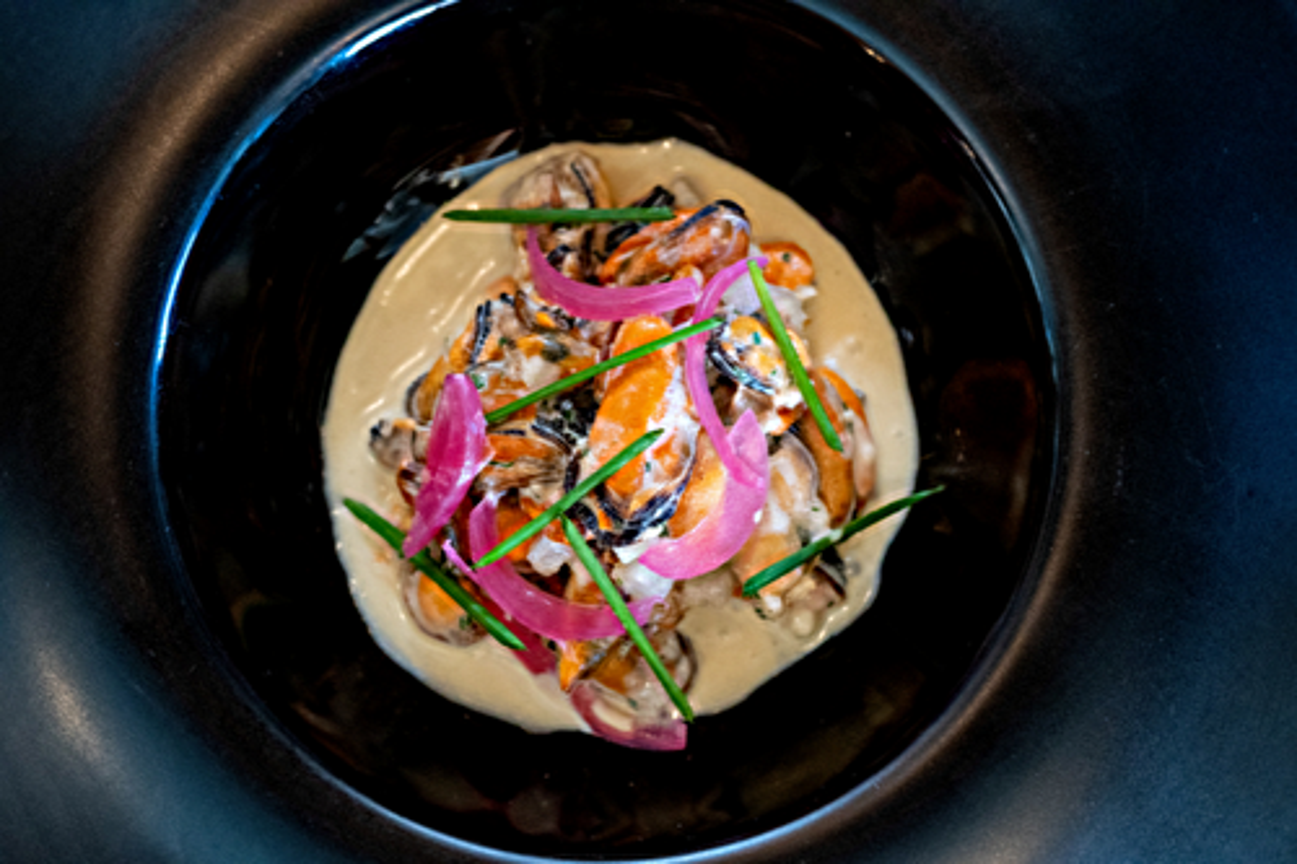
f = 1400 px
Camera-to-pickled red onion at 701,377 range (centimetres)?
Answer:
Around 23.2 cm.
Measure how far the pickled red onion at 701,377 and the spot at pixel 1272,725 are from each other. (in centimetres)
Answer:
Looks like 12.0 cm.
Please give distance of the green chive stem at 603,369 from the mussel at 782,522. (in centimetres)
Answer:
Close to 4.3 cm.
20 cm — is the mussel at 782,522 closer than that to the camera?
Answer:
no
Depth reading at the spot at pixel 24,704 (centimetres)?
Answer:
I'd estimate 24.5 cm.
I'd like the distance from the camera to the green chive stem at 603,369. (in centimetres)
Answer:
About 22.6 cm from the camera.
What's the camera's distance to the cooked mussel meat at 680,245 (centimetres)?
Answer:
It's roughly 24.4 cm from the lens.
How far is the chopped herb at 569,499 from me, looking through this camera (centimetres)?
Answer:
Its depth is about 21.9 cm.
